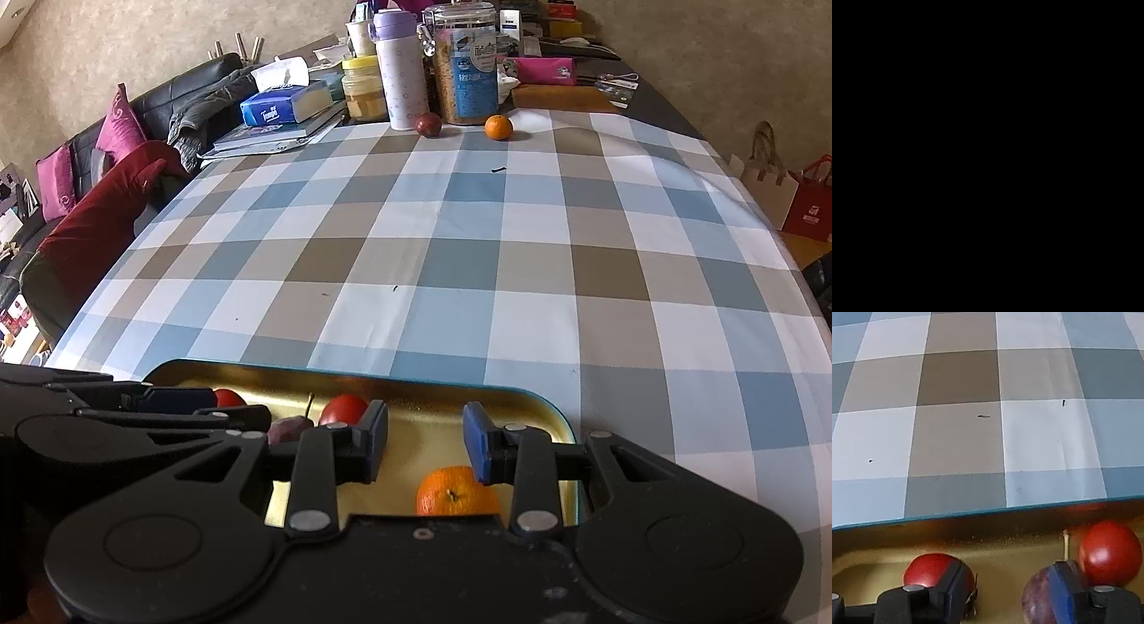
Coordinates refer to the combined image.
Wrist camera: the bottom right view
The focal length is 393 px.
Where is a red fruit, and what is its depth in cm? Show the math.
Pixel: (1111, 551)
Edges: (1077, 553), (1142, 553)
Span in the image = 1142 - 1077 = 65 px
True span ~ 3.5 cm
Depth = focal length * true span / span in the image = 393 * 3.5 / 65 = 21.2 cm
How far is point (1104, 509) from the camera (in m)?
0.210
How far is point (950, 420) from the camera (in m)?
0.283
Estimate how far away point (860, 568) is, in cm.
21.4
